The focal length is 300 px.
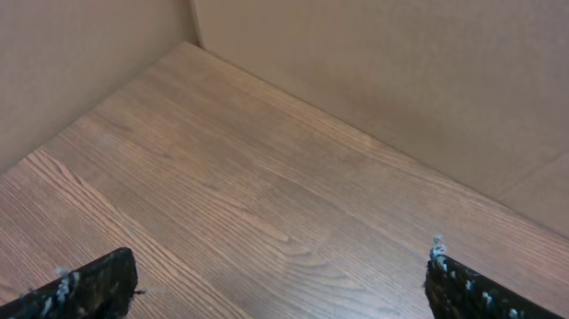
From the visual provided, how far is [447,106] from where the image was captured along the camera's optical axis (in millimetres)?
445

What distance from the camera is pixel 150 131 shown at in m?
0.571

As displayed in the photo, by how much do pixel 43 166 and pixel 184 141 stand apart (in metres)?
0.245

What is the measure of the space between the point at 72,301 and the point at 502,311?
0.314 feet

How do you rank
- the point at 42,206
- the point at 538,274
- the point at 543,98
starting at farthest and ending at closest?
the point at 42,206, the point at 538,274, the point at 543,98

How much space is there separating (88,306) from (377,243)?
0.449m

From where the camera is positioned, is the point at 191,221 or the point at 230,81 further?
the point at 230,81

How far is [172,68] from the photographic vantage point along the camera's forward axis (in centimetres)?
66.8

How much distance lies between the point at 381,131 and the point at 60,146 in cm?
59.5

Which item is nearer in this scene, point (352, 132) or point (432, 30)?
point (432, 30)

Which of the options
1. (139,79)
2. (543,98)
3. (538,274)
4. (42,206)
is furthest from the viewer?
(139,79)

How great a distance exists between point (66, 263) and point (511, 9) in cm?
66.2

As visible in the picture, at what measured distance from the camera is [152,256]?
0.446 m

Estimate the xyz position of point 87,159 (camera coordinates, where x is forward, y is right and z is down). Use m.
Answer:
(0.534, -0.355, 0.000)

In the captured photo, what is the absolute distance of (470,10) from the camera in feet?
1.132

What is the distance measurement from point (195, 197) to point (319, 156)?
22.8 cm

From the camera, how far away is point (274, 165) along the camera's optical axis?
53.9 cm

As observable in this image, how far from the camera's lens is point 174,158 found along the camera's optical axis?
54.0cm

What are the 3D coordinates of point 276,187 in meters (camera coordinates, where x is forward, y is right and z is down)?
(0.514, -0.013, 0.047)

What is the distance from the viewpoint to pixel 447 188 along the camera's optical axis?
0.521 meters

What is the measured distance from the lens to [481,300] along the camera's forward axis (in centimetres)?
7.0

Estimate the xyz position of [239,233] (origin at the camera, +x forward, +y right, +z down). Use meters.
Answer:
(0.468, -0.070, 0.117)
